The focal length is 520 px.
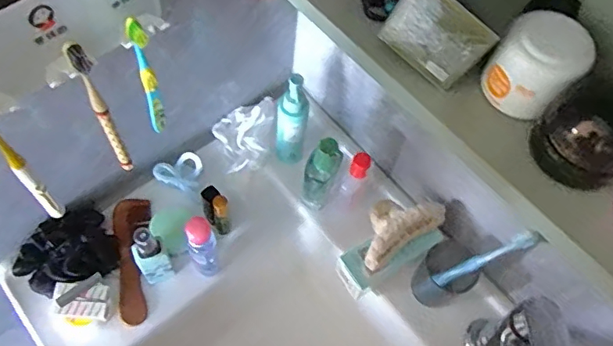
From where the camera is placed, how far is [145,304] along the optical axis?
63.5 centimetres

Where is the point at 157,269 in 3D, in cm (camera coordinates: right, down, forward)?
(-17.8, 11.6, 61.4)

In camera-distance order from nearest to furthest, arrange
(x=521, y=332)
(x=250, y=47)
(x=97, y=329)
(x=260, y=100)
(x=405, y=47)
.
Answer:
(x=405, y=47), (x=521, y=332), (x=97, y=329), (x=250, y=47), (x=260, y=100)

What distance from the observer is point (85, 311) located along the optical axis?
0.590 metres

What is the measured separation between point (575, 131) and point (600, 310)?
0.989 feet

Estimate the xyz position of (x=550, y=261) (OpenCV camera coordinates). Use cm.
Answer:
(26.6, 9.7, 58.3)

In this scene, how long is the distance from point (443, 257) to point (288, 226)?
0.692 feet

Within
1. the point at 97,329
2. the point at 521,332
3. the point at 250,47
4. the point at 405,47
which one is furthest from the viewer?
the point at 250,47

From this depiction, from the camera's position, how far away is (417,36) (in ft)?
1.233

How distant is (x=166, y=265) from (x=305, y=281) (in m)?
0.208

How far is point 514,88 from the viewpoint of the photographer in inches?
14.47

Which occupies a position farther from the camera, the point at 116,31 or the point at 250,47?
the point at 250,47

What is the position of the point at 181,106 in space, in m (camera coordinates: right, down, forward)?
(-0.164, -0.087, 0.676)

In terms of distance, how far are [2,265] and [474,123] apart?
0.579 m

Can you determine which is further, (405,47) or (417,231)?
(417,231)

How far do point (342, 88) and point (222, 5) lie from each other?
0.199m

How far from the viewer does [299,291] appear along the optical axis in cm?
73.6

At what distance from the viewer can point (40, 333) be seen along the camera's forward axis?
606mm

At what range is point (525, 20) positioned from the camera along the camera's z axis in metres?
0.362

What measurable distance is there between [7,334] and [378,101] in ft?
2.118

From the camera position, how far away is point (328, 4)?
46.2cm

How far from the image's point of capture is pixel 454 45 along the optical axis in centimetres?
36.5
